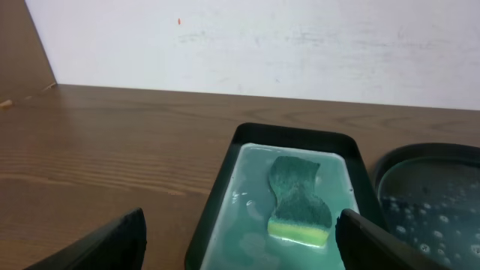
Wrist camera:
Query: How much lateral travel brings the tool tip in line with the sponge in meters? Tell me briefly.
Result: Should be 0.063 meters to the right.
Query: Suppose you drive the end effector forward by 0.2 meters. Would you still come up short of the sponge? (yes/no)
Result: no
